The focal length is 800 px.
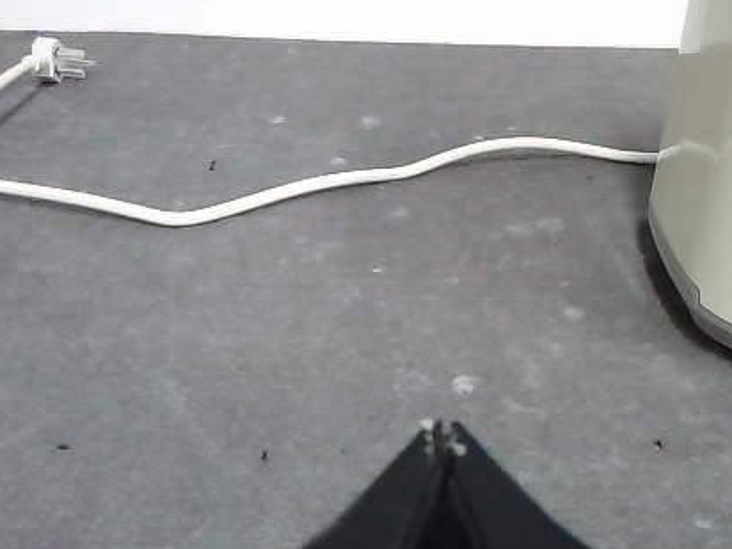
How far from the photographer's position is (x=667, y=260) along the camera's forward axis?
37.0 cm

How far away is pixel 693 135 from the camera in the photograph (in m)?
0.341

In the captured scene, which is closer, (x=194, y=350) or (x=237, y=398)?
(x=237, y=398)

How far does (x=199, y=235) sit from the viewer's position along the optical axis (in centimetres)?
43.4

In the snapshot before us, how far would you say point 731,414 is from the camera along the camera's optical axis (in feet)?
1.000

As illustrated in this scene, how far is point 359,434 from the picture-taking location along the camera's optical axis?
30.3 cm

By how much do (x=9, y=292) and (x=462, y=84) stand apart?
377 mm

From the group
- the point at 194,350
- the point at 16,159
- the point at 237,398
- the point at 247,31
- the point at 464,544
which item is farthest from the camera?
the point at 247,31

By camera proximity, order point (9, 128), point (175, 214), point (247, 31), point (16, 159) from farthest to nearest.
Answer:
1. point (247, 31)
2. point (9, 128)
3. point (16, 159)
4. point (175, 214)

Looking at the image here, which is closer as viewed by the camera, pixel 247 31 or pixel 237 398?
pixel 237 398

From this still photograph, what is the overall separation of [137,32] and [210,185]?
327 mm

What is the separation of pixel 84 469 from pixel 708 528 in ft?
0.704

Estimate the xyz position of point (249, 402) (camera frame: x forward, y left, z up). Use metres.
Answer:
(0.321, 0.045, -0.050)

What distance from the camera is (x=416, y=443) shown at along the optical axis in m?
0.122

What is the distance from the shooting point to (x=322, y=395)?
0.322 meters

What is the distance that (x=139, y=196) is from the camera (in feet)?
1.550

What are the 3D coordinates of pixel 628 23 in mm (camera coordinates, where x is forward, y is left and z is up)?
(722, -238, 229)

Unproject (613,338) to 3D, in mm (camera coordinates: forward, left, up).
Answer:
(349, -110, -28)

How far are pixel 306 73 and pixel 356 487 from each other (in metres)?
0.445

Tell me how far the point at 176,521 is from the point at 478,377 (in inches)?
5.05

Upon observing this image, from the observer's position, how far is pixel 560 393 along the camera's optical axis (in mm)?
319

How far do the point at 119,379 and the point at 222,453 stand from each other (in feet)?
0.211
